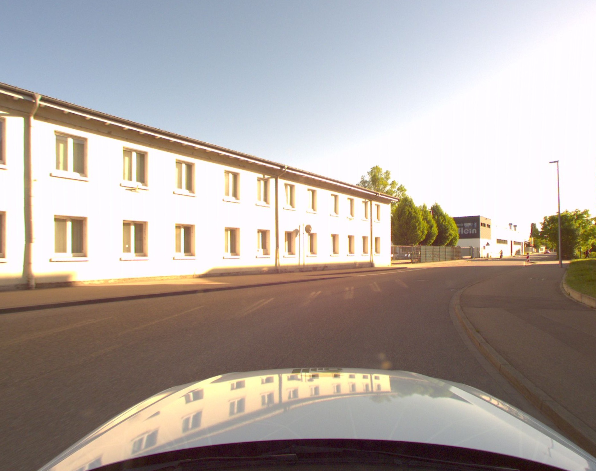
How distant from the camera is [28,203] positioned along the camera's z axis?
1115 centimetres

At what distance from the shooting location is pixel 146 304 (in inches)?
348

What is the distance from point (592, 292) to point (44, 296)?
15.5m

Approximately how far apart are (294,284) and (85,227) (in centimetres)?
856

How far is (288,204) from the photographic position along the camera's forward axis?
67.3 ft

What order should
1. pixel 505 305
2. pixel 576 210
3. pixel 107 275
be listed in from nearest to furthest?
pixel 505 305 → pixel 107 275 → pixel 576 210

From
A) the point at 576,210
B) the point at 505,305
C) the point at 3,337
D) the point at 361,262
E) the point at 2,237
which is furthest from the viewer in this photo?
the point at 576,210

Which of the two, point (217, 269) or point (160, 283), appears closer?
point (160, 283)

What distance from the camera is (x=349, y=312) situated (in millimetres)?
7776

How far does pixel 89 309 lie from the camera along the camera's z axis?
8.02m

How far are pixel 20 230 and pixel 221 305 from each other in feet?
25.9

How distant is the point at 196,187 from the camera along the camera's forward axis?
15680 millimetres

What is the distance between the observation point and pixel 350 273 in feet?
69.9

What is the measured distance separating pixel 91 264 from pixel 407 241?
30960 mm

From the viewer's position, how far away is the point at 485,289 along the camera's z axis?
11.4m

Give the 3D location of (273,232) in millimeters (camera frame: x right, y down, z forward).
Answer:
(-1463, -141, 19197)

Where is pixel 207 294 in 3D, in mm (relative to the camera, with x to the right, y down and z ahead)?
(-3038, 2006, 10654)

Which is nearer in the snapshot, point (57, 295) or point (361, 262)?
point (57, 295)

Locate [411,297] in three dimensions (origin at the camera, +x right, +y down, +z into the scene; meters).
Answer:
(3.86, 2.09, 10.23)

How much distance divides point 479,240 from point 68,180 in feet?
208

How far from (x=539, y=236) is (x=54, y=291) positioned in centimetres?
6747

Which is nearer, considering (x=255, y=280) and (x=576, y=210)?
(x=255, y=280)

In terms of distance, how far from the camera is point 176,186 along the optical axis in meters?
15.3
